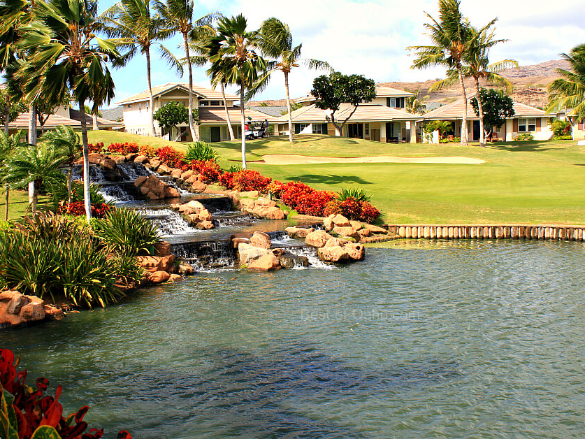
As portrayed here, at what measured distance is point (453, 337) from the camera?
12.3 metres

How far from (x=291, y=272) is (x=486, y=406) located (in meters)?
10.2

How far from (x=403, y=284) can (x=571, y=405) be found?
299 inches

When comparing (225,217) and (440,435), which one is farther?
(225,217)

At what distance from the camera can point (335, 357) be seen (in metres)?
11.4

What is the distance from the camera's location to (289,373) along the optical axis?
1060 cm

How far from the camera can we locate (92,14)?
4318 cm

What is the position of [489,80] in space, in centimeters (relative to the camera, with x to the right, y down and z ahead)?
(2093, -1475, 6051)

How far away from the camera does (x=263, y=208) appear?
88.5ft

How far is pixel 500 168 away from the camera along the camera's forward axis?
132ft

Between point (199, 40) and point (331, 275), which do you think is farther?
point (199, 40)

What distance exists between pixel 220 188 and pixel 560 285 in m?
19.4

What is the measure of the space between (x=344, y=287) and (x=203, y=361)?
20.9ft

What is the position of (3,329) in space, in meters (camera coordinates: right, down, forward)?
(-6.87, 2.61, 13.31)

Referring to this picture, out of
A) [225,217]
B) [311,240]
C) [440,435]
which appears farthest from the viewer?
[225,217]

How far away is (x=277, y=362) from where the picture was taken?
1114 cm

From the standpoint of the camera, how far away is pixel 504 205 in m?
27.1

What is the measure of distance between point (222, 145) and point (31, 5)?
32.6 meters

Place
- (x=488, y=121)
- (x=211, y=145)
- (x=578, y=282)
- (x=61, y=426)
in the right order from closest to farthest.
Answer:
(x=61, y=426) < (x=578, y=282) < (x=211, y=145) < (x=488, y=121)

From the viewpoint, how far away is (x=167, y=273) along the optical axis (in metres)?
17.9

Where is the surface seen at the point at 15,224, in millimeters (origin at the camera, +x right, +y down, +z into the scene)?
(-8378, 138, 16948)

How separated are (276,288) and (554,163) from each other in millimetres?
41530

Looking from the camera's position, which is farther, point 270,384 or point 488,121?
point 488,121
